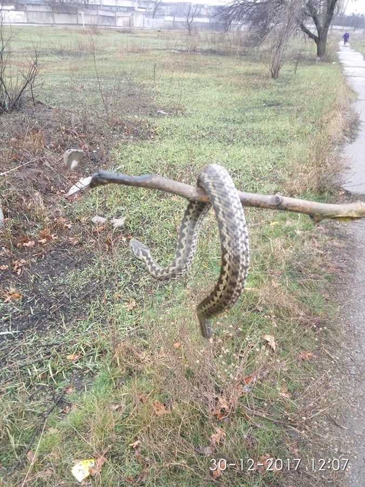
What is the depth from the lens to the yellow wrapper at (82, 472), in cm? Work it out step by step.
Edges: (73, 476), (94, 460)
Actual size parallel to the image plane ≈ 19.0 cm
Size in the image = √((94 − 73)² + (476 − 460)²) = 26 px
Focal length ≈ 360 px
Distance = focal length × actual size / size in the image = 360 × 19.0 / 26 = 263.1 cm
